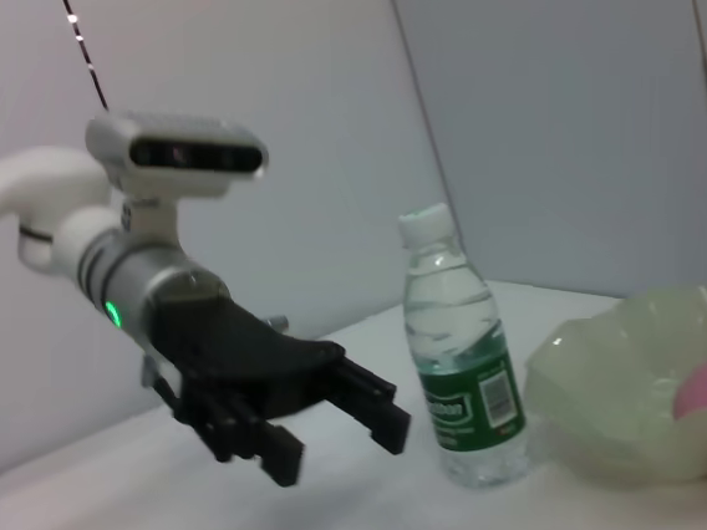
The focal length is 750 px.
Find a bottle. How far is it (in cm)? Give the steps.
Location: (463, 360)
Opposite edges: (424, 209), (493, 484)
Span in pixels = sqrt((493 - 424)**2 + (484 - 209)**2) = 284 px
True span ~ 17.6 cm
Distance from the camera = focal length * true span / span in pixels = 750 * 17.6 / 284 = 46.5 cm
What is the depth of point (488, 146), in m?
0.839
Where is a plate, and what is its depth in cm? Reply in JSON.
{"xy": [624, 399], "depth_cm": 51.9}
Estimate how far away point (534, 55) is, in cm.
72.2
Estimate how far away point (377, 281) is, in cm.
95.0
